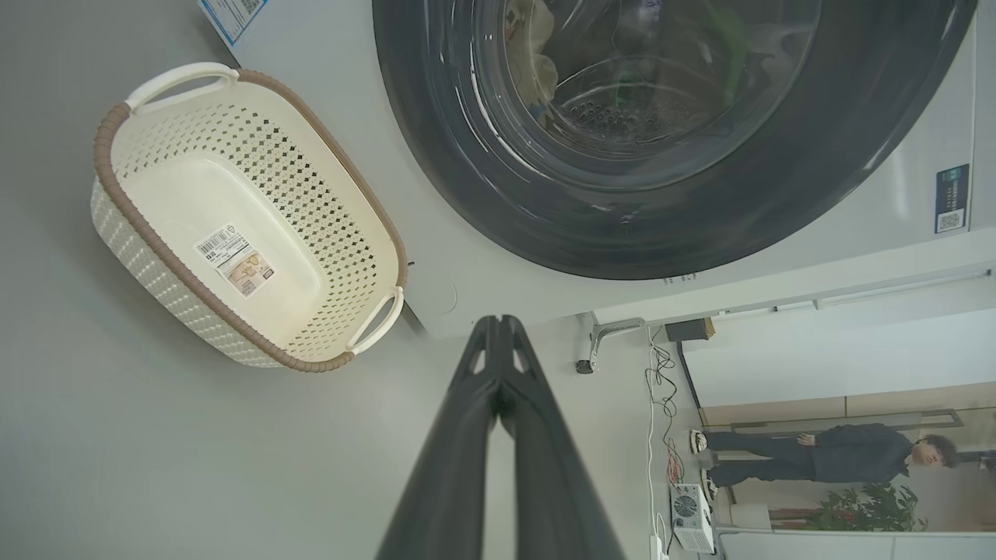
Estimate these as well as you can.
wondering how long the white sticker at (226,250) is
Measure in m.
0.082
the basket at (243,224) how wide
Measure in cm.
29.6
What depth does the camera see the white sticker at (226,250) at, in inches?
17.8
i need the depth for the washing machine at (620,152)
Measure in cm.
44.2
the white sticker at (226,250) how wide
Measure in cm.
4.8
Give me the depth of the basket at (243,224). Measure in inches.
18.8
